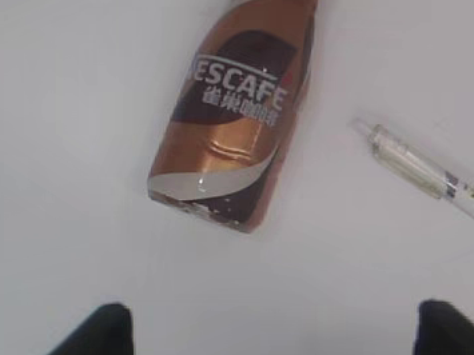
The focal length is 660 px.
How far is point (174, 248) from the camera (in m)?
0.347
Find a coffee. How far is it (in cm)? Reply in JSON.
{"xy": [241, 112], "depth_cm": 29.1}
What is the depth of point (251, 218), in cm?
29.9
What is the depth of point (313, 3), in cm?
31.8
